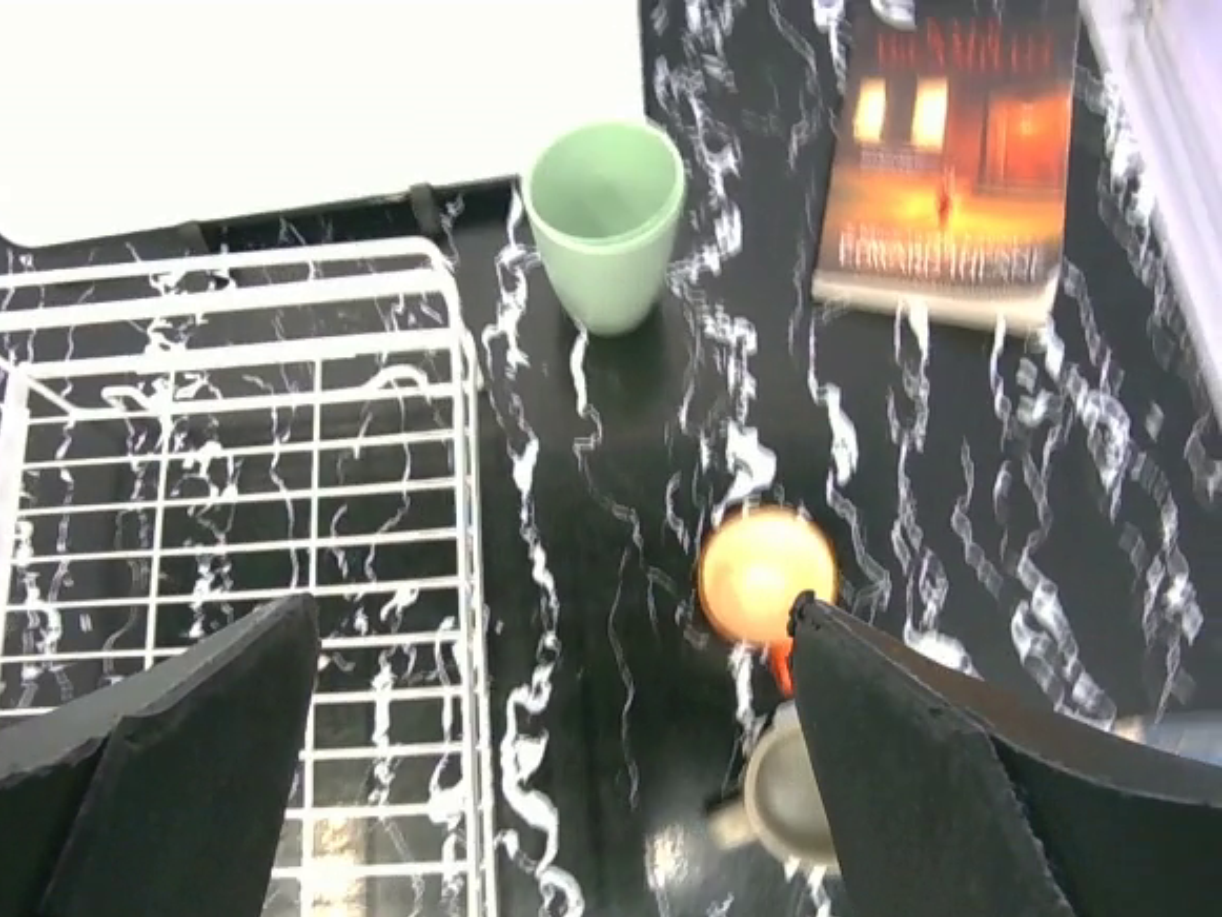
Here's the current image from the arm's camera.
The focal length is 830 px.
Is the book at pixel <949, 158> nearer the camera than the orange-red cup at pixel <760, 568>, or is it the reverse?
orange-red cup
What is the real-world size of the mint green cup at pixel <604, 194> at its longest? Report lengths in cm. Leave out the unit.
10.8
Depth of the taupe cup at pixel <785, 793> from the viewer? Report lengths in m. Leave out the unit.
0.394
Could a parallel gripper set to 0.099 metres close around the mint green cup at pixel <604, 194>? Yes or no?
Yes
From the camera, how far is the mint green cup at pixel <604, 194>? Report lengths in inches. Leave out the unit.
17.7
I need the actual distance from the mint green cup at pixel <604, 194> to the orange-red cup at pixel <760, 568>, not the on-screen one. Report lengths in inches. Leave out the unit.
8.7
